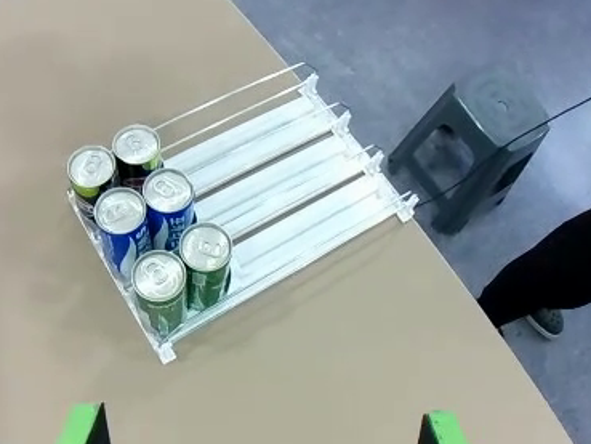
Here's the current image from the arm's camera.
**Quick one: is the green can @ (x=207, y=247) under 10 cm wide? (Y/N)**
Y

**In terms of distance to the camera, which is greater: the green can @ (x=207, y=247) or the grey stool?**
grey stool

